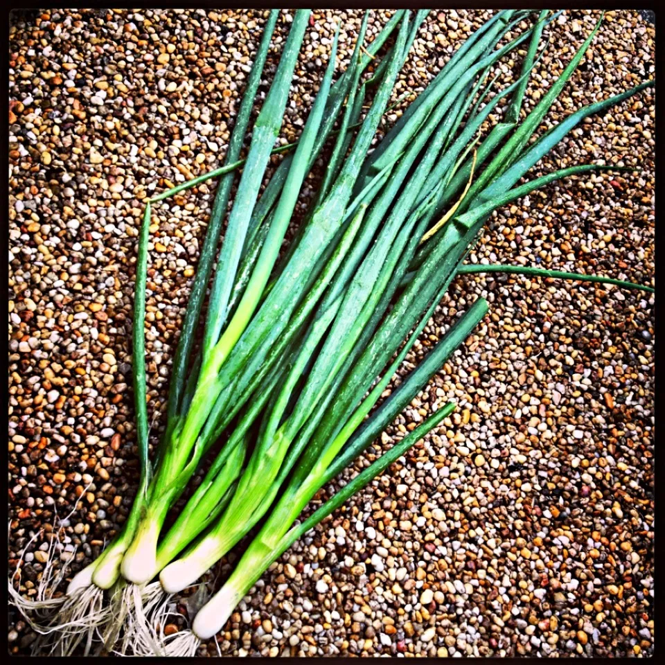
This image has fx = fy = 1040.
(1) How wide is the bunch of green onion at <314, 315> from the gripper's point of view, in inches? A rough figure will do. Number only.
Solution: 8
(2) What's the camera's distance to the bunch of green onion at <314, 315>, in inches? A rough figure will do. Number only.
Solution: 24
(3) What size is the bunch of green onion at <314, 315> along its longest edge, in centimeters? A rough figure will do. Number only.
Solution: 44
